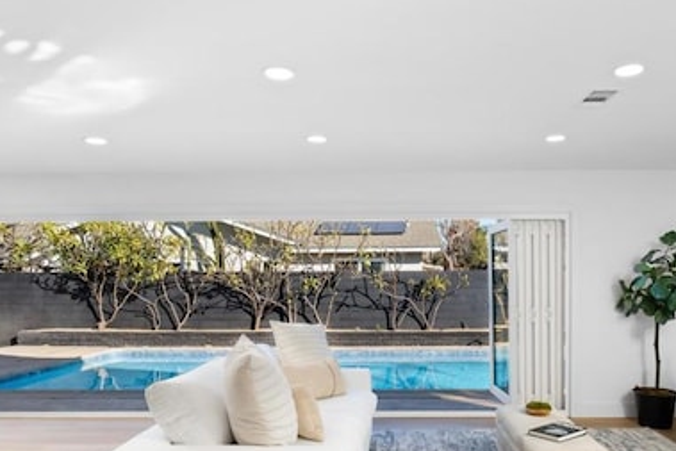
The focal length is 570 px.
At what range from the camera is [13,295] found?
11.1m

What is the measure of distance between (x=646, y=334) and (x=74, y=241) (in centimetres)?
979

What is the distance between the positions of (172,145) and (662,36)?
3.32 metres

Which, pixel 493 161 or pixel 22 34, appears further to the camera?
pixel 493 161

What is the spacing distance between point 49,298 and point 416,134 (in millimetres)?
9386

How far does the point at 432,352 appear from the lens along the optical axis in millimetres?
9865

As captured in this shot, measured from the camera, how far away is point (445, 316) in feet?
33.8

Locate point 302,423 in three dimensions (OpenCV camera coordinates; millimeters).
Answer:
(-173, 995, 2808)

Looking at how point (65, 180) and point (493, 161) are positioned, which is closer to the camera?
point (493, 161)

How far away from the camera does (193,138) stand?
167 inches

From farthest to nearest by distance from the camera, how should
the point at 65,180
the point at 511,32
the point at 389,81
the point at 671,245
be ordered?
the point at 65,180
the point at 671,245
the point at 389,81
the point at 511,32

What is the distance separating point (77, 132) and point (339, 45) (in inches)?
92.6

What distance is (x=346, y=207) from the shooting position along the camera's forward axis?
5.38 m

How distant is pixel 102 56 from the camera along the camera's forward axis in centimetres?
282

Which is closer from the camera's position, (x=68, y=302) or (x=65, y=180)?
(x=65, y=180)

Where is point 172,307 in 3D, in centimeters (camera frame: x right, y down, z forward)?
(-305, 156, 1093)

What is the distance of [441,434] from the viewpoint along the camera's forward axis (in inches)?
179

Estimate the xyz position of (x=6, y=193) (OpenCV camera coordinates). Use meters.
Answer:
(-3.07, -0.27, 5.78)

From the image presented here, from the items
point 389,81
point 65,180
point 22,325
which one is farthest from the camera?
point 22,325

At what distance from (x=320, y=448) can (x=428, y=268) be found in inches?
336

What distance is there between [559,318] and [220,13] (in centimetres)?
417

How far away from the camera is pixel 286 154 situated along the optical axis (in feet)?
15.3

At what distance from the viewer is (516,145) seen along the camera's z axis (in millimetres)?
4301
